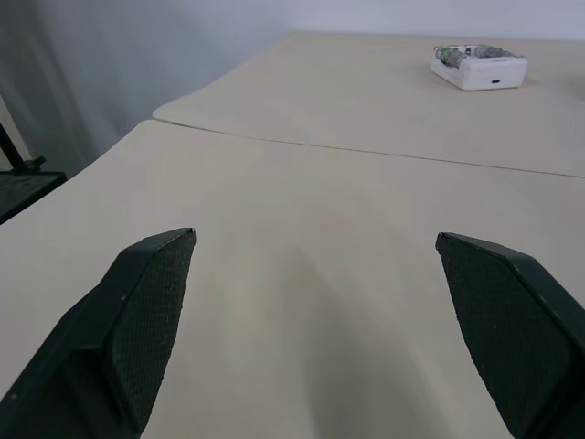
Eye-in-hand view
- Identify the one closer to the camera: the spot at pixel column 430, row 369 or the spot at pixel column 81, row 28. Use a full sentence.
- Weighing the spot at pixel column 430, row 369 against the spot at pixel column 81, row 28 for camera distance, the nearer is the spot at pixel column 430, row 369.
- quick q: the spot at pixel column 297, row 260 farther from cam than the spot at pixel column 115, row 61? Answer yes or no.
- no
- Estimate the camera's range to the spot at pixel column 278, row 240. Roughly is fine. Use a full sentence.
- The spot at pixel column 278, row 240 sits 17 cm from the camera.
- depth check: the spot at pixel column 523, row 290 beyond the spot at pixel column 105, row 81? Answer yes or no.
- no
